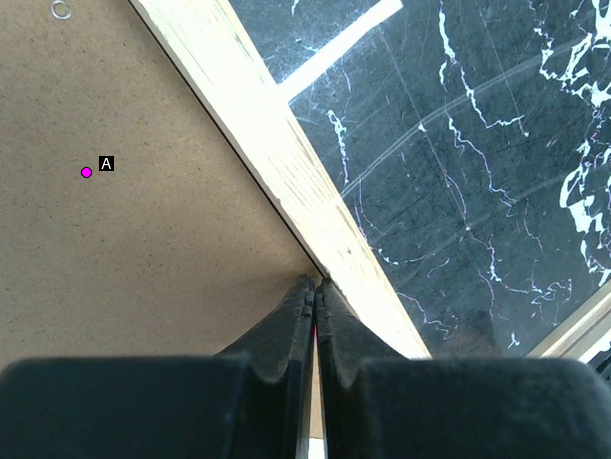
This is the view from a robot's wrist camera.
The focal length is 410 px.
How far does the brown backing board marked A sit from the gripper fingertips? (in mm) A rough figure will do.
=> 80 millimeters.
